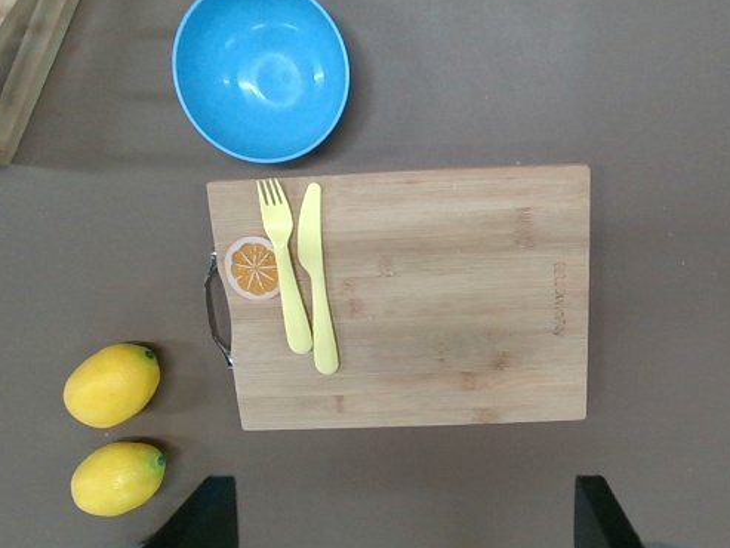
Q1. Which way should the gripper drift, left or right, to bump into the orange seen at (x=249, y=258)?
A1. Left

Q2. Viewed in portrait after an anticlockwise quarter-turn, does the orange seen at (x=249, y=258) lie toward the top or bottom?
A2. Bottom

